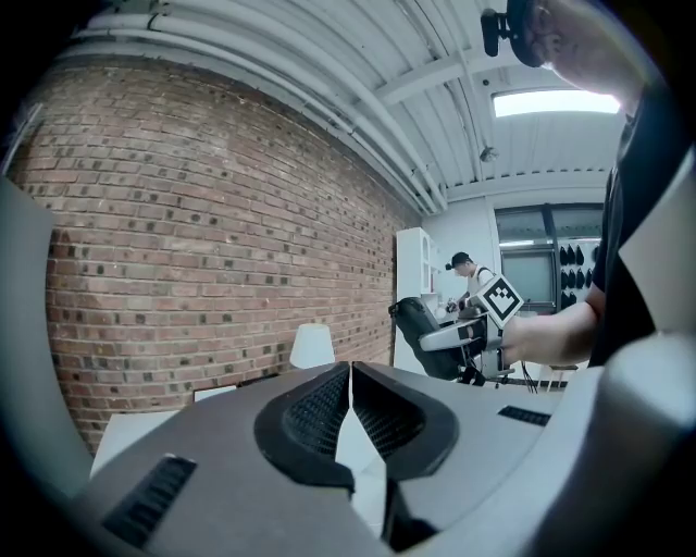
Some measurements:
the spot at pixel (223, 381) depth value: 1.9 ft
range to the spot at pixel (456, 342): 0.7 ft
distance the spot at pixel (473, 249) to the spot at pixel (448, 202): 2.9 ft
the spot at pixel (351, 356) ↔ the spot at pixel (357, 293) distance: 1.6 ft
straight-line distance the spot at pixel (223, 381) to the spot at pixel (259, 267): 1.9 ft
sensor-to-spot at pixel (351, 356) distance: 4.0 ft
